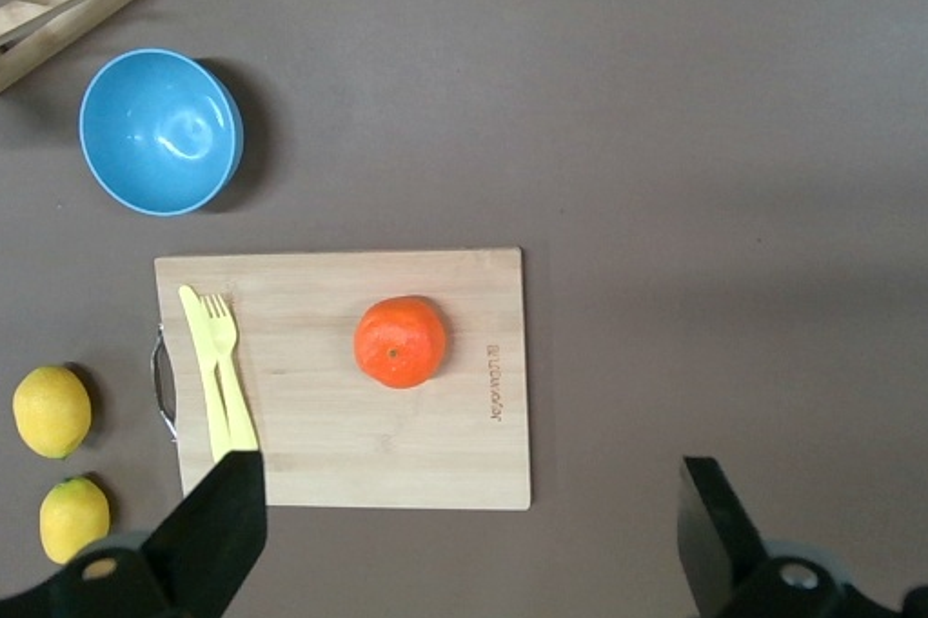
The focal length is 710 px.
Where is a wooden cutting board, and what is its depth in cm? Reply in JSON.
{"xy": [442, 444], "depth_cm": 63.1}
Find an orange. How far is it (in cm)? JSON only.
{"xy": [400, 338], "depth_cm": 55.9}
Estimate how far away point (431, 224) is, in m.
0.614
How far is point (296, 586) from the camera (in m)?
0.678
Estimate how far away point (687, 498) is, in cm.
14.4
